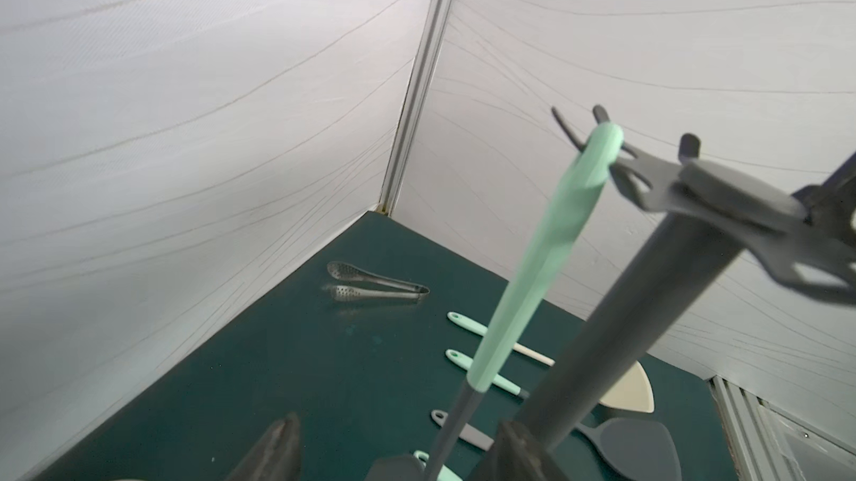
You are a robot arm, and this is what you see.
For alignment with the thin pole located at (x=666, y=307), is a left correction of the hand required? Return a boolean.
False

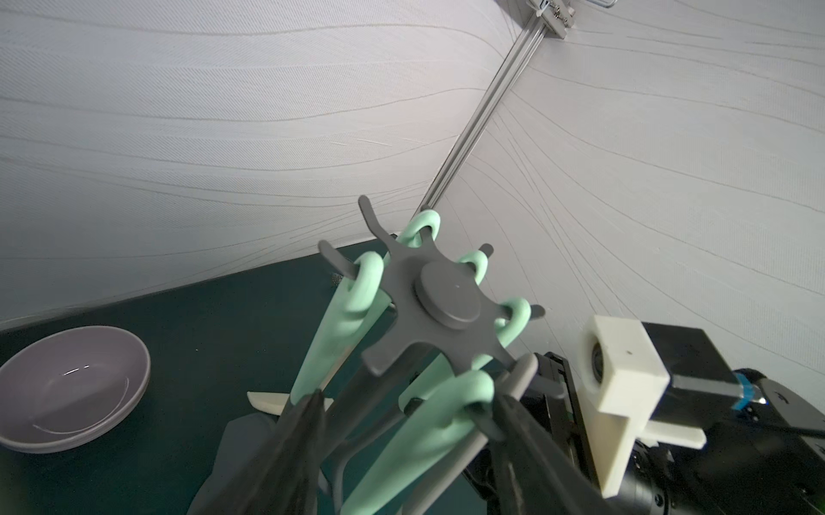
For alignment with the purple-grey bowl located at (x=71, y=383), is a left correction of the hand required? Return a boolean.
True

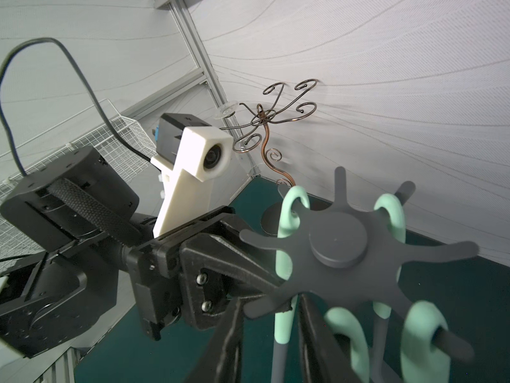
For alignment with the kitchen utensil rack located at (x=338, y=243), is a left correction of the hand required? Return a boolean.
False

